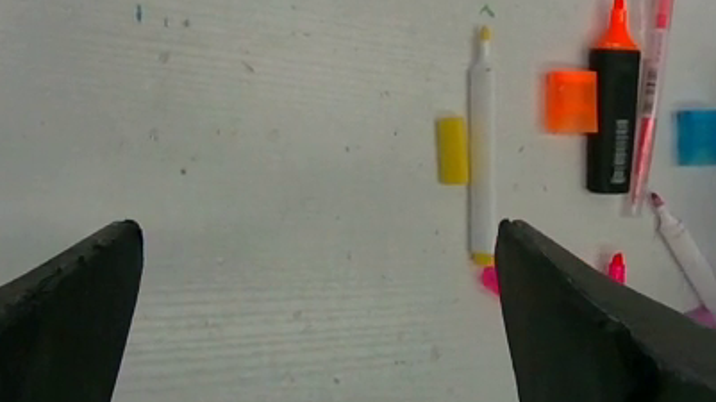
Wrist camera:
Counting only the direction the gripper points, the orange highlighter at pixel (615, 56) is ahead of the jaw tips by 6.8 inches.
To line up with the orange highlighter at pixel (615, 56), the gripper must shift right.
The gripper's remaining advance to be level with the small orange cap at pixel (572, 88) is 6.2 inches.
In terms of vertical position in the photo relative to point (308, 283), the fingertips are further up.
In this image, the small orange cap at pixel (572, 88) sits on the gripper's right.
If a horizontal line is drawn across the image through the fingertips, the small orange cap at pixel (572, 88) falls above it.
